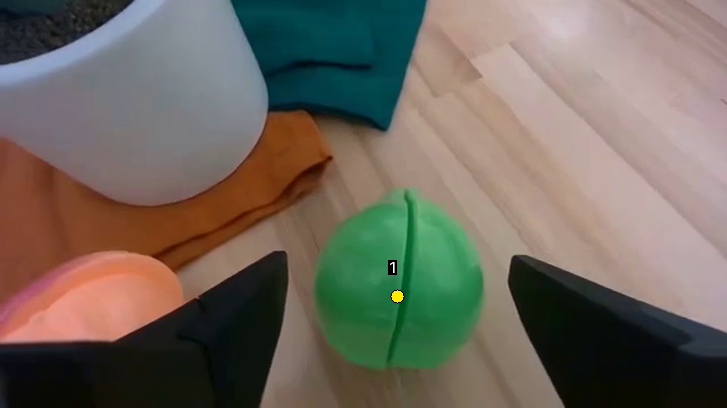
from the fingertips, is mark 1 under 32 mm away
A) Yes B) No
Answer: A
